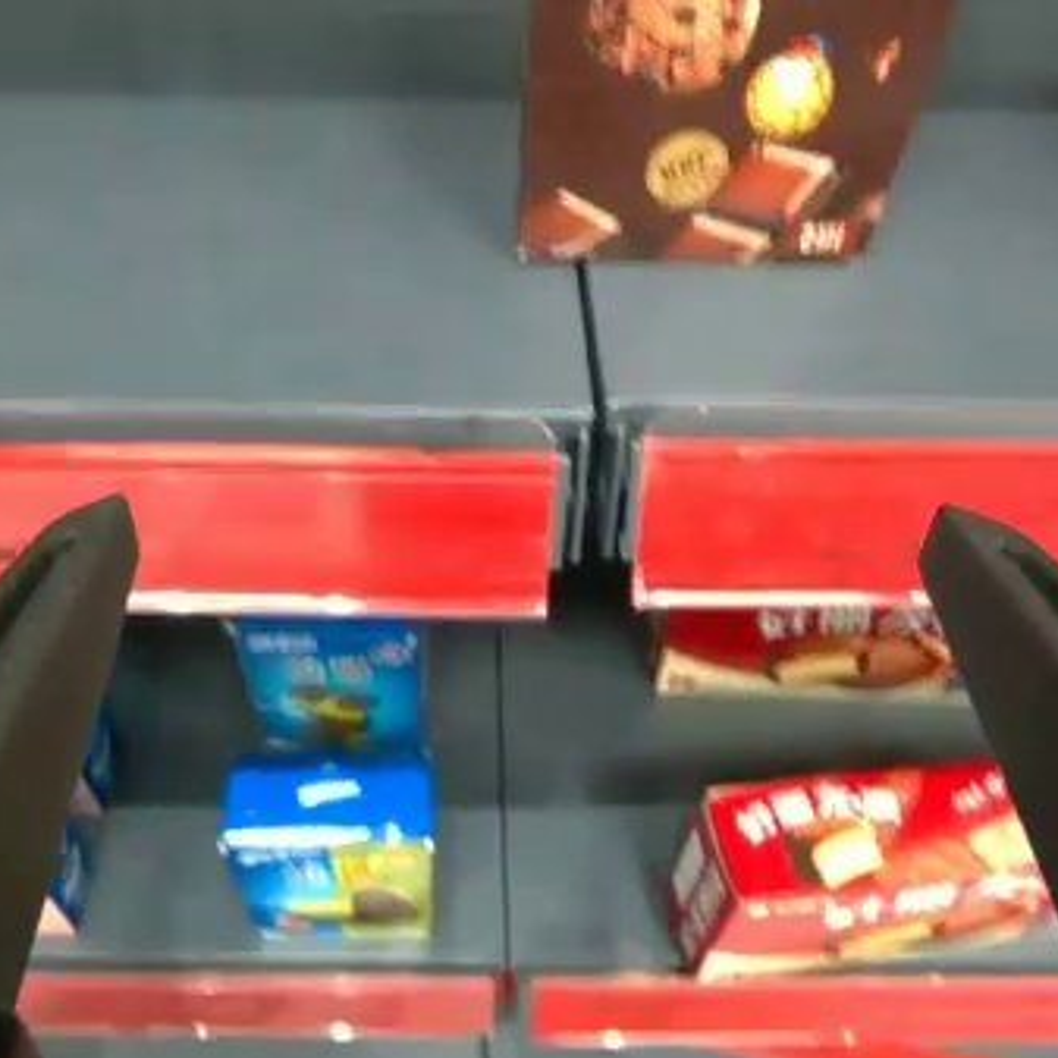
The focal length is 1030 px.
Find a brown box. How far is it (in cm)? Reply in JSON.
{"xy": [723, 111], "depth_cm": 23.6}
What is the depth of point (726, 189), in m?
0.251
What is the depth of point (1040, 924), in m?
0.552
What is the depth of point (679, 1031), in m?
0.586
